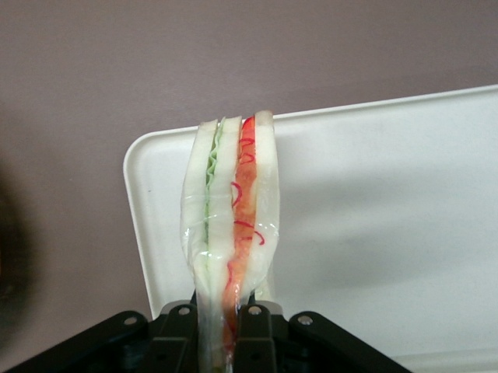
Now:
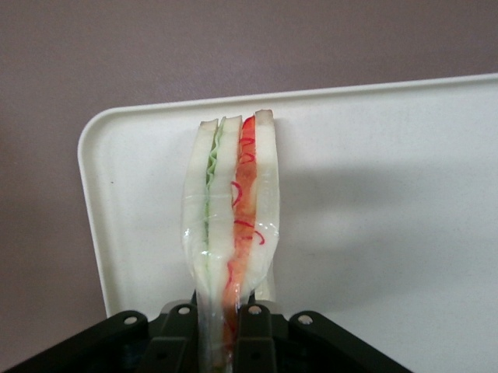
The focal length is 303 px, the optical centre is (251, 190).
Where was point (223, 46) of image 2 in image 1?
[235, 79]
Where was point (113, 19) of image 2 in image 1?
[147, 62]
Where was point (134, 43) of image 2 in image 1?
[164, 81]
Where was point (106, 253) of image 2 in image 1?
[147, 249]
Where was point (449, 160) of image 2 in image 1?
[418, 160]
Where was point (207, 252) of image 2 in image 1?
moved
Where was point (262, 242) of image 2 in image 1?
moved
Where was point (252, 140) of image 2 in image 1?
moved
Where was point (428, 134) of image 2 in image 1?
[400, 140]
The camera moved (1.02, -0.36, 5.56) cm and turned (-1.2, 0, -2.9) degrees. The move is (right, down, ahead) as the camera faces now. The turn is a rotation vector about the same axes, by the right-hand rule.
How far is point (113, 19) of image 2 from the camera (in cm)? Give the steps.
Match in image 1: (147, 62)
Lens distortion: small
Corrected for the turn = (147, 62) rotated by (1.2, 0, 2.9) degrees = (153, 49)
Parallax in x = 153 - 113 = 40 px
Pixels from centre = 153 - 251 = -98 px
Depth = (focal length * move right - pixels from centre * move ahead) / parallax = (303 * 1.02 - (-98) * 5.56) / 40 = (309.06 - (-544.88)) / 40 = 853.94 / 40 = 21.3 cm
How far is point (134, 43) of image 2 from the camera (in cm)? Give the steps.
Match in image 1: (164, 81)
Lens distortion: small
Corrected for the turn = (164, 81) rotated by (1.2, 0, 2.9) degrees = (169, 69)
Parallax in x = 169 - 134 = 35 px
Pixels from centre = 169 - 251 = -82 px
Depth = (focal length * move right - pixels from centre * move ahead) / parallax = (303 * 1.02 - (-82) * 5.56) / 35 = (309.06 - (-455.92)) / 35 = 764.98 / 35 = 21.9 cm
